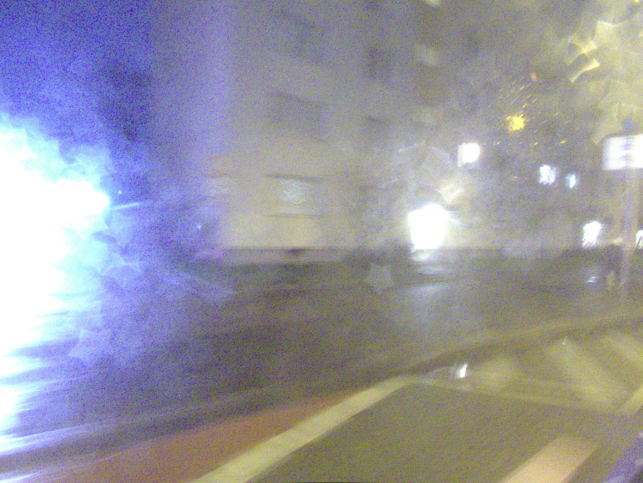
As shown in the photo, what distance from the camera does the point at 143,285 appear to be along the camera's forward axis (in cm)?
931

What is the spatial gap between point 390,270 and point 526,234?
47.9 feet

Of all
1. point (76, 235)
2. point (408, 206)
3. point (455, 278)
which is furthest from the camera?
point (76, 235)

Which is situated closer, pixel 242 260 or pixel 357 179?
pixel 242 260

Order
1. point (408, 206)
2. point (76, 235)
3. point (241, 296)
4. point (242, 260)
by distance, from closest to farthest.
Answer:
point (241, 296), point (242, 260), point (408, 206), point (76, 235)

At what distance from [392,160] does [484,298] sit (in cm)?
920

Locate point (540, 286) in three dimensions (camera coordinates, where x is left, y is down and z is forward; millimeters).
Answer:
(-6449, 1271, 11565)

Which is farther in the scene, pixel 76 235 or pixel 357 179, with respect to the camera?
pixel 76 235

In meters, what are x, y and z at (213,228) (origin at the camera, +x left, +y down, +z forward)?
(3.81, -0.44, 14.15)

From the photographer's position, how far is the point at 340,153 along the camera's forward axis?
15.5 metres

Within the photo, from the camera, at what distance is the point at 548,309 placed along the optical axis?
796 cm

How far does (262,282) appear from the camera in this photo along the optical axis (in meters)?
9.85

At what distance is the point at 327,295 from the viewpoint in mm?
8930

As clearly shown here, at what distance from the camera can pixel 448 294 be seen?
947cm

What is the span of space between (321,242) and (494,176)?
11788 mm

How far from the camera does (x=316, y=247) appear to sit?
1522 centimetres

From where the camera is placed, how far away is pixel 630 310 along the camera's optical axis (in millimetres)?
8222

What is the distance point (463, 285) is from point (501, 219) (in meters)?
13.8

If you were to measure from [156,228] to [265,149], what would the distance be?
5.75 m

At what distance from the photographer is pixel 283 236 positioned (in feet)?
46.8

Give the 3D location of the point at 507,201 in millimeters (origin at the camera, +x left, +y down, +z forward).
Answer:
(-10632, -2199, 22439)

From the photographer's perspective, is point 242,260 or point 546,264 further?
point 546,264

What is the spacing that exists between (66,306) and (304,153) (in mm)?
9670
